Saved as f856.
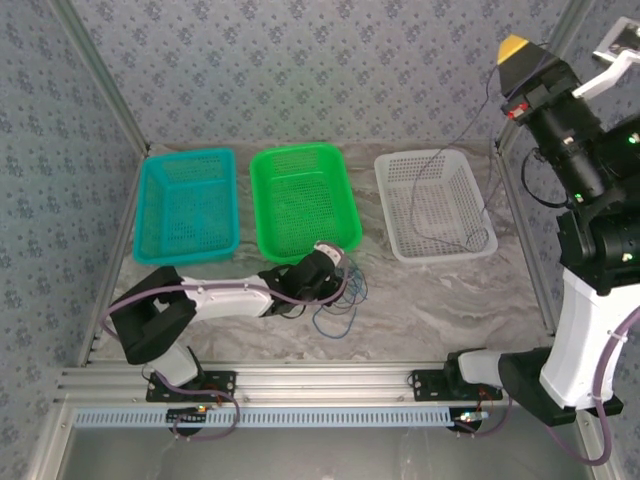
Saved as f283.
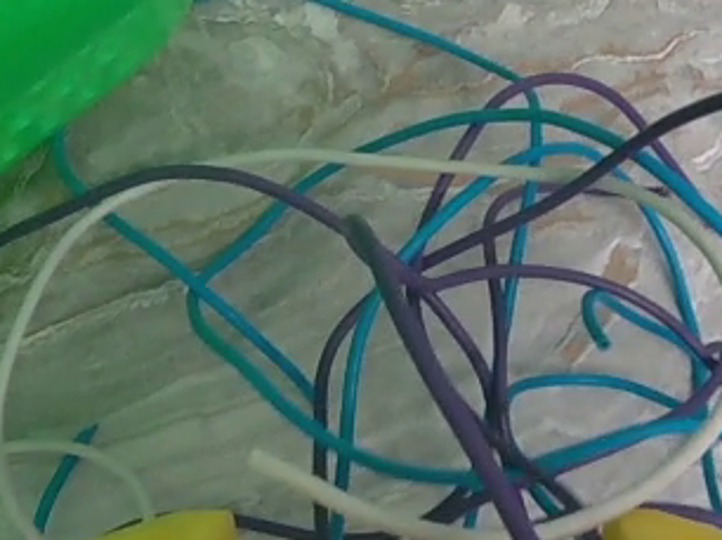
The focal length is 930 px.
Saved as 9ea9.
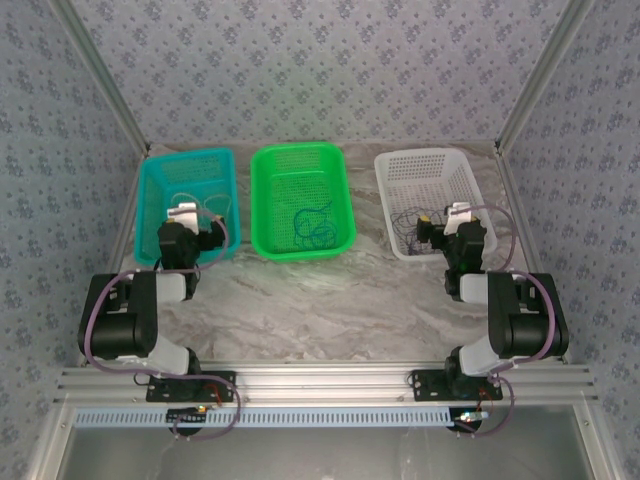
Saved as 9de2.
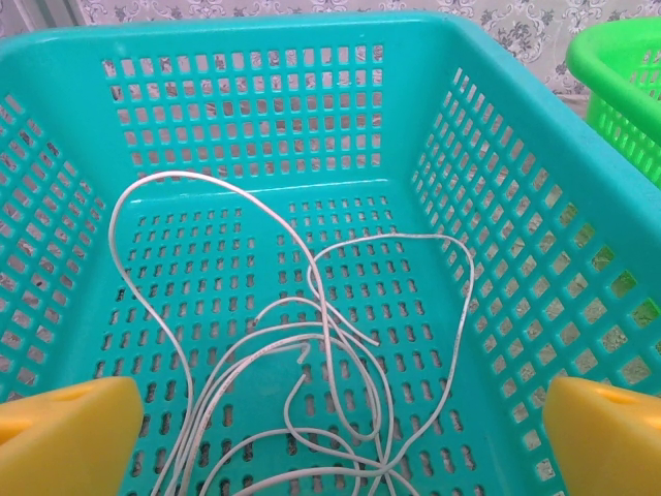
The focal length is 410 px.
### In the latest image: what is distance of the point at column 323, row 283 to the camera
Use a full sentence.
The distance from the camera to the point at column 323, row 283 is 22.8 cm.

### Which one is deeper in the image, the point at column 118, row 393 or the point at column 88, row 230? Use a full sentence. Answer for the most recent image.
Measured from the camera, the farther of the point at column 88, row 230 and the point at column 118, row 393 is the point at column 88, row 230.

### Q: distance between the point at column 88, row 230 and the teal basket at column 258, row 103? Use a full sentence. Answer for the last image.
Taking depth into account, the point at column 88, row 230 and the teal basket at column 258, row 103 are 12.8 cm apart.

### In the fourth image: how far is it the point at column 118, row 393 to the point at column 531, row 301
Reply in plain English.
Straight-line distance, the point at column 118, row 393 to the point at column 531, row 301: 14.0 cm.

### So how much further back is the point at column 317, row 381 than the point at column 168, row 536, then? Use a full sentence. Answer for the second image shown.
The additional distance from the camera to the point at column 317, row 381, beyond the point at column 168, row 536, is 6.6 cm.

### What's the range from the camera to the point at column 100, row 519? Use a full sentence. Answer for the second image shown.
The depth at the point at column 100, row 519 is 14.3 cm.

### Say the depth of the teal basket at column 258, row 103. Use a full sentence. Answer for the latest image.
The camera sees the teal basket at column 258, row 103 at a depth of 25.7 cm.

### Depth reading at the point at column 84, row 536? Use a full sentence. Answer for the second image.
The point at column 84, row 536 sits 14.2 cm from the camera.

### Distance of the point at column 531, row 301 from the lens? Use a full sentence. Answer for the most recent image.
Relative to the camera, the point at column 531, row 301 sits at a depth of 15.5 cm.

